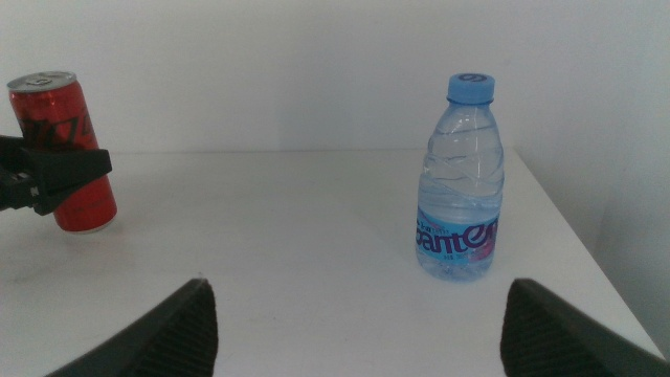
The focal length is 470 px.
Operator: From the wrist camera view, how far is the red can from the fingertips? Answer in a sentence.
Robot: From the end effector fingertips to the red can it is 39.2 centimeters.
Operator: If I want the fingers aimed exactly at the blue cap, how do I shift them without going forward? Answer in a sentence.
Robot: You point straight at the blue cap after moving 9.0 centimeters right and 2.7 centimeters up.
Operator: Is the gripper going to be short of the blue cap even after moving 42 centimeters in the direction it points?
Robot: No
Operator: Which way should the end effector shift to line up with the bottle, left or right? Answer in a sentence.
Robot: Compared with the jaws, the bottle is off to the right.
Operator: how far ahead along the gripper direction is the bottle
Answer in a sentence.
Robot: The forward offset of the bottle from the gripper's fingertips along the gripper's axis is 24.2 centimeters.
